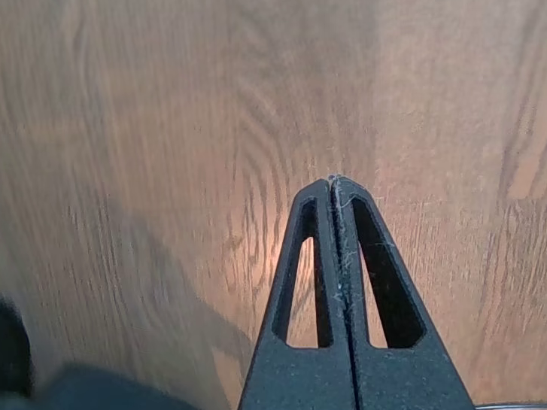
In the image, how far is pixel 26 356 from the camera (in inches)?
20.99

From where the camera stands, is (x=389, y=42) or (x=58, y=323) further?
(x=58, y=323)

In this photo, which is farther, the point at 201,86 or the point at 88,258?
the point at 88,258

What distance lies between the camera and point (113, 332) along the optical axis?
0.54 m

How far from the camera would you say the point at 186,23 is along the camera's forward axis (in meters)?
0.42

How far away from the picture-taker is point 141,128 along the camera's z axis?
1.487ft

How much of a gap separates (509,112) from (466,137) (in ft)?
0.14

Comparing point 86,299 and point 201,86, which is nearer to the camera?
point 201,86

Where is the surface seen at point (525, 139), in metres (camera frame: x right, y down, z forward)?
(0.233, -0.060, 0.440)

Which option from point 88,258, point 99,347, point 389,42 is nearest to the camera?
point 389,42

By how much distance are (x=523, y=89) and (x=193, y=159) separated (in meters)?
0.31

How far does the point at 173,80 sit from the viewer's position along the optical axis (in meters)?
0.44

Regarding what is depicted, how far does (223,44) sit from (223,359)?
34.1 cm

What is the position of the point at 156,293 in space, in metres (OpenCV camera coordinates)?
(-0.125, 0.095, 0.521)

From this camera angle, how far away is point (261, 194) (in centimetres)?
47.2

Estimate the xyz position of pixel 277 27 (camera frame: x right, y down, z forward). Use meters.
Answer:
(0.003, -0.150, 0.414)

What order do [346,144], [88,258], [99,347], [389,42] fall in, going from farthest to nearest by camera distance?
[99,347] → [88,258] → [346,144] → [389,42]

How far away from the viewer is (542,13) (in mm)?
400

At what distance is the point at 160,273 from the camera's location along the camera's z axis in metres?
0.51

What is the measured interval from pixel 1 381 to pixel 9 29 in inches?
13.27

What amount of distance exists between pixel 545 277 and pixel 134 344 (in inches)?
17.81

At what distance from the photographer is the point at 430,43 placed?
16.23 inches

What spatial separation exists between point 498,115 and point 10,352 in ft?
1.74
